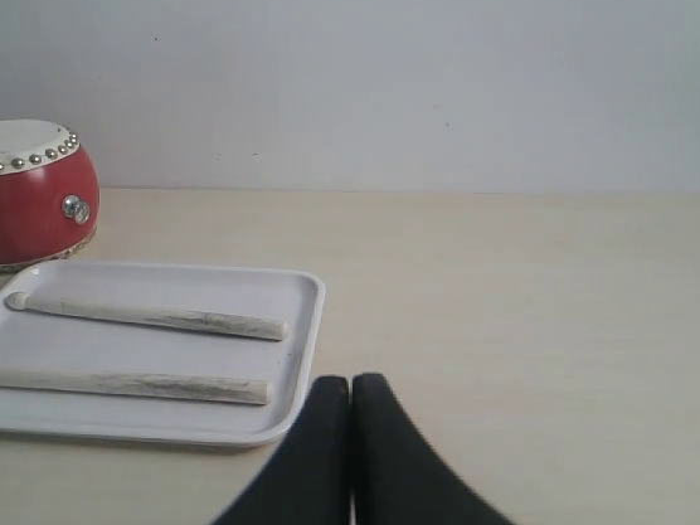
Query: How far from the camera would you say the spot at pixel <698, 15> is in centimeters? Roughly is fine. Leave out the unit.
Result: 58
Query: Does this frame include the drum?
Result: yes
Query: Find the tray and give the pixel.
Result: <299, 350>
